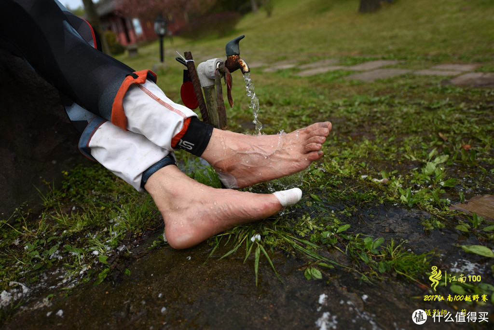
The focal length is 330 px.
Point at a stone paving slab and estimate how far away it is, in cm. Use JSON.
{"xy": [377, 75], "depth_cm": 202.6}
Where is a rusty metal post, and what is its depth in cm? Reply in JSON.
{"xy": [197, 86], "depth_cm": 68.6}
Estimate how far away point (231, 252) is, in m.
0.578
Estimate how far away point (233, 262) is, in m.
0.560
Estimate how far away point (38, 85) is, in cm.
81.9
